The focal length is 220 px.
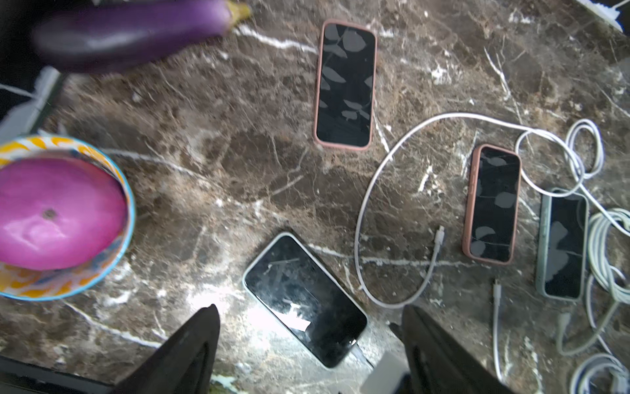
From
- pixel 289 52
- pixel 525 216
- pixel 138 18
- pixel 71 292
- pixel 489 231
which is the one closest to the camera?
pixel 71 292

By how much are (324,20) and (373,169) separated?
0.194 metres

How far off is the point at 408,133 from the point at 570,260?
306 mm

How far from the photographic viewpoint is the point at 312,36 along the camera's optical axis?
0.931 feet

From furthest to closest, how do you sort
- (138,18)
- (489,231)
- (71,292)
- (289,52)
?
(489,231)
(289,52)
(138,18)
(71,292)

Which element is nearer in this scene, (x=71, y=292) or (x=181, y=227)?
(x=71, y=292)

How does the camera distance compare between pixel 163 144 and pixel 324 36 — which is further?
pixel 324 36

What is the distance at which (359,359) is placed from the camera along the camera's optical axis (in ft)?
0.877

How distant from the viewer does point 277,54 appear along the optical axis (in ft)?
0.897

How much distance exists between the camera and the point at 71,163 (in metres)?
0.172

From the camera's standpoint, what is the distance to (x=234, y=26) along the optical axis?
0.264 metres

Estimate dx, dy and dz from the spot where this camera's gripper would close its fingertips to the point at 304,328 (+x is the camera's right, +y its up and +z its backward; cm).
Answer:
(-0.5, -9.6, -15.7)

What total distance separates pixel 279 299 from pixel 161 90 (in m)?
0.254

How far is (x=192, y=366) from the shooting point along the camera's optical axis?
0.246 ft

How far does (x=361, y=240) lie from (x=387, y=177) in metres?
0.084

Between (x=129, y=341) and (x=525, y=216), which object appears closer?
(x=129, y=341)

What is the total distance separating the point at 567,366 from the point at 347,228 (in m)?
0.389

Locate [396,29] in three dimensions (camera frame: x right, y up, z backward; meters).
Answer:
(0.121, 0.211, -0.307)

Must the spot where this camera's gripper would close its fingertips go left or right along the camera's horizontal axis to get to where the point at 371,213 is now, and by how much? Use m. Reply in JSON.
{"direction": "right", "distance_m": 0.080}

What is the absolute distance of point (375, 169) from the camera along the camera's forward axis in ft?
0.942

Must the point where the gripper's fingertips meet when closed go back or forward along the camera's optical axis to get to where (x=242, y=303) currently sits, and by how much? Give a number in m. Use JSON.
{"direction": "forward", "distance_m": 0.152}

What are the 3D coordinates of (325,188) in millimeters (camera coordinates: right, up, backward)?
(20, 3, -273)

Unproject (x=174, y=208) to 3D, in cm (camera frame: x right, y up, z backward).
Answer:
(-14.6, -1.8, -24.0)

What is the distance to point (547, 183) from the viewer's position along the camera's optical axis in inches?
13.37

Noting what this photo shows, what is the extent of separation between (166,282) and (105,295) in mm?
57

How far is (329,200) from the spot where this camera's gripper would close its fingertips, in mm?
184

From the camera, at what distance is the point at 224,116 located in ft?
0.841
